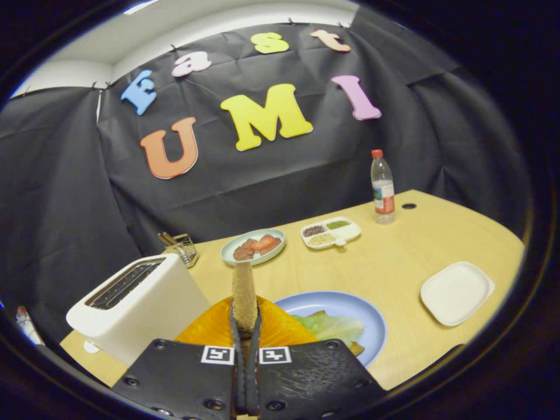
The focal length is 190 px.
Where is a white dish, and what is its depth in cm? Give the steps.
Position in the image: (254, 235)
Endpoints: (222, 258), (284, 237)
Apparent size = sqrt((284 - 222)^2 + (258 - 237)^2) = 65 px
Actual size ≈ 20.1 cm
Distance = focal length * actual size / apparent size = 190 * 20.1 / 65 = 58.8 cm
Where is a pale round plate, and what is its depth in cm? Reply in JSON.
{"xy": [339, 304], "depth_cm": 23.3}
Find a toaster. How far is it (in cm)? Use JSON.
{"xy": [147, 302], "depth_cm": 15.9}
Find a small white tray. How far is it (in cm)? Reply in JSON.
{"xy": [347, 232], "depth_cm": 47.1}
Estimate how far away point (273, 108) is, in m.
0.728
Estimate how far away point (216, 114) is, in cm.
76.6
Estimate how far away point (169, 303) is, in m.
0.191
